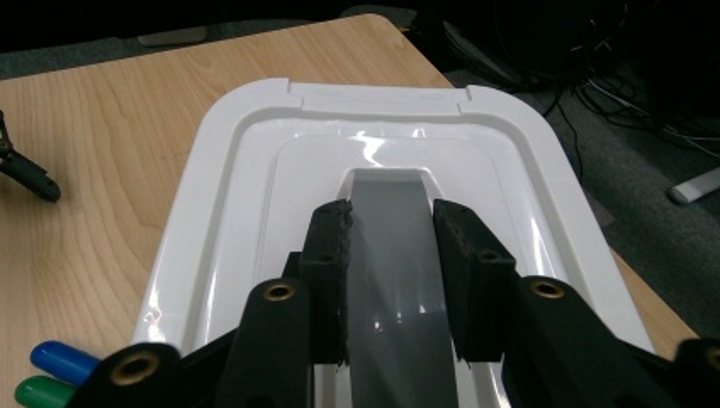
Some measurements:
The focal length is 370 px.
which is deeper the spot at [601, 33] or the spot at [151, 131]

spot at [601, 33]

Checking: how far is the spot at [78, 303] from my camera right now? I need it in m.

0.25

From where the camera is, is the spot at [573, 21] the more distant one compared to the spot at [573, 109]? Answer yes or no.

No.

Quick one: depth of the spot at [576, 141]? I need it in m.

1.39

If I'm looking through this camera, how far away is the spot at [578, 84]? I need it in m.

1.54

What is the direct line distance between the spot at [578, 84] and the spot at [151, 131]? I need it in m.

1.69

